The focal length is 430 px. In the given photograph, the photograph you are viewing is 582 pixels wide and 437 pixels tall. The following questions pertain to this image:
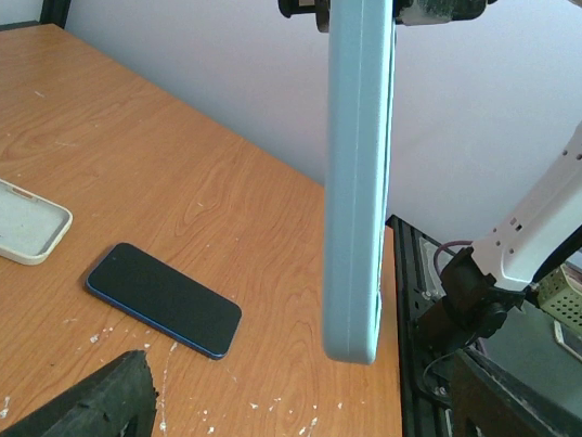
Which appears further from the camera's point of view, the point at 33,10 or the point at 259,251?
the point at 33,10

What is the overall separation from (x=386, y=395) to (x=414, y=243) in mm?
385

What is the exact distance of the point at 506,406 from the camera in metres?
0.068

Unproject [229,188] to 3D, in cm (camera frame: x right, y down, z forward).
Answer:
(-9.1, -4.4, 62.6)

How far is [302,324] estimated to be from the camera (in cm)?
49.3

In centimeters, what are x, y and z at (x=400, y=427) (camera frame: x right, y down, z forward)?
(11.8, 22.6, 45.2)

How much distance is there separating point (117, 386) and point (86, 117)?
57.7 centimetres

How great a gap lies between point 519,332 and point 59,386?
2.425ft

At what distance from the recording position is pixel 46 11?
73.4 cm

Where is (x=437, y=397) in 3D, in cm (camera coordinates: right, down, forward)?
(17.4, 21.2, 49.7)

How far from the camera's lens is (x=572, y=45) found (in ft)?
2.137

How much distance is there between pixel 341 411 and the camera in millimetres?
428

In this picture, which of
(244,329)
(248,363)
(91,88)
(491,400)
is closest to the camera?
(491,400)

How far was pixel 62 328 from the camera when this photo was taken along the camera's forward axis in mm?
346

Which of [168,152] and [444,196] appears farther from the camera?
[444,196]

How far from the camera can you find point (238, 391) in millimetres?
386

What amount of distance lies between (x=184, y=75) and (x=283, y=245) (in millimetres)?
392

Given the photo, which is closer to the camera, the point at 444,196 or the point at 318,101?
the point at 318,101

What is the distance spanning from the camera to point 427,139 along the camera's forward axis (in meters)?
0.763

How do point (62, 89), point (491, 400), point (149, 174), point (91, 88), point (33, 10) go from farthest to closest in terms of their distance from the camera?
point (33, 10)
point (91, 88)
point (62, 89)
point (149, 174)
point (491, 400)

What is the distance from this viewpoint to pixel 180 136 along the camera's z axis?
663mm

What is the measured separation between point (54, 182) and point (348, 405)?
1.289 ft

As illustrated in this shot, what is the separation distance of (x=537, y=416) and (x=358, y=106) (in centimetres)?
6.1
